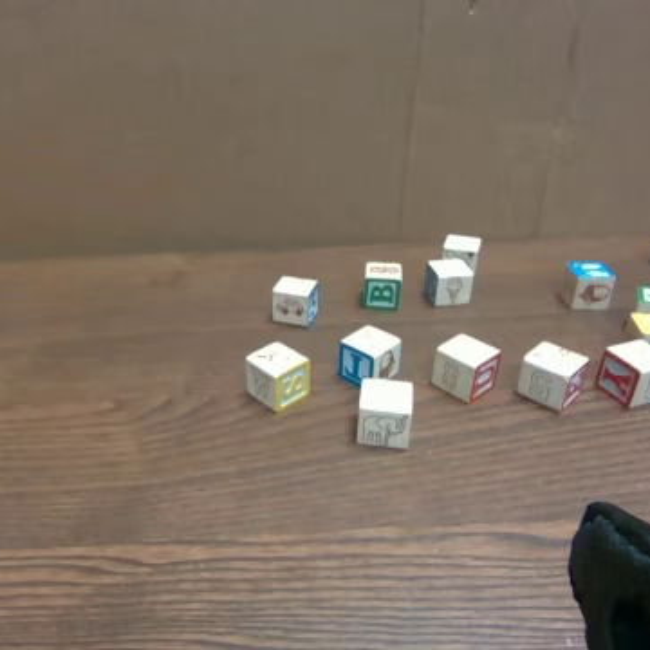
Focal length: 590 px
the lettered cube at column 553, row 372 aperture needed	3.8 cm
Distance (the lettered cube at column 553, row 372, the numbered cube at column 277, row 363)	17.3 cm
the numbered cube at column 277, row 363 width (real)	4.2 cm
